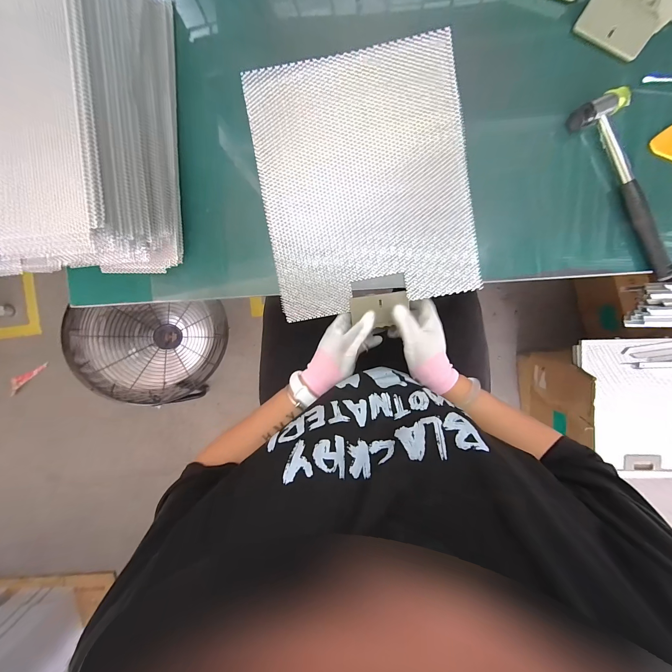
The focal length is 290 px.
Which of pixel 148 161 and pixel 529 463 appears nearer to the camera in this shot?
pixel 529 463

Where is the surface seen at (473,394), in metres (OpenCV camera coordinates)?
(0.186, 0.080, 0.393)

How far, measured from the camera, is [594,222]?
62.6cm

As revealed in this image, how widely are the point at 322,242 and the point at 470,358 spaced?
369mm

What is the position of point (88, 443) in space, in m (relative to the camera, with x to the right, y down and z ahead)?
(-1.289, 0.558, 1.508)

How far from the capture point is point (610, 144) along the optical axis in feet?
1.207

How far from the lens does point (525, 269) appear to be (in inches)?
36.80

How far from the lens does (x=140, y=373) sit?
2.798ft

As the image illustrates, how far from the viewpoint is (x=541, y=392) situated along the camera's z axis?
88.1 cm

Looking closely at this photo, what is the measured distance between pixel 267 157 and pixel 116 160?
171 mm

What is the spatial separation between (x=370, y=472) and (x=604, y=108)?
509 millimetres

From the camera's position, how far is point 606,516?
0.758 ft

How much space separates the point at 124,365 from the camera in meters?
0.826

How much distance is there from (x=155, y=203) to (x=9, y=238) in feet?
0.467

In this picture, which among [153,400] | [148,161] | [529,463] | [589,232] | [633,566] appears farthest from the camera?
[153,400]

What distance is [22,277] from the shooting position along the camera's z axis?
3.725ft

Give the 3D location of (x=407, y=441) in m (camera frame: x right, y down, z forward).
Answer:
(0.068, 0.101, 0.276)

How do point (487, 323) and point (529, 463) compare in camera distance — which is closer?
point (529, 463)

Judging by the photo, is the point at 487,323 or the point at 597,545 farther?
the point at 487,323

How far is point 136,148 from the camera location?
33.0 cm

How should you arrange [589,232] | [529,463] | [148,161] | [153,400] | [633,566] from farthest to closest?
1. [153,400]
2. [589,232]
3. [148,161]
4. [529,463]
5. [633,566]

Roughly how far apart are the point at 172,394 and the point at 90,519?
1.150 m

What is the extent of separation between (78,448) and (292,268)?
183.3 centimetres
